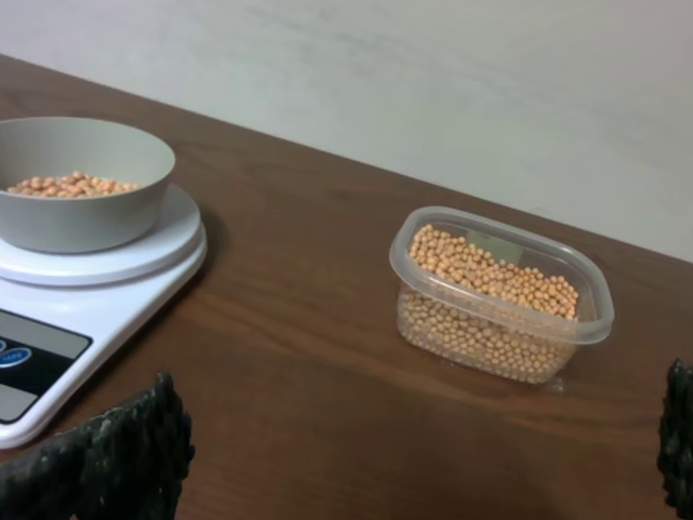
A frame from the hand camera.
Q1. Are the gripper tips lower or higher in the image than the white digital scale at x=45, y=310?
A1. lower

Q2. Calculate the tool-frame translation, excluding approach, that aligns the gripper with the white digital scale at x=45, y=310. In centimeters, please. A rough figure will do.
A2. left by 21 centimeters and down by 7 centimeters

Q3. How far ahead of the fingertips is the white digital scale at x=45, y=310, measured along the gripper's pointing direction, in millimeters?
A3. 159 millimeters

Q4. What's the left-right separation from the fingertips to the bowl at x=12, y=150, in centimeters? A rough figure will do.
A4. left by 27 centimeters

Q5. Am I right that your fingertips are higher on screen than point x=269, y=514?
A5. yes

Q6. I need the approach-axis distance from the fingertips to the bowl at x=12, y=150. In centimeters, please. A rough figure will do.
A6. 24 centimeters

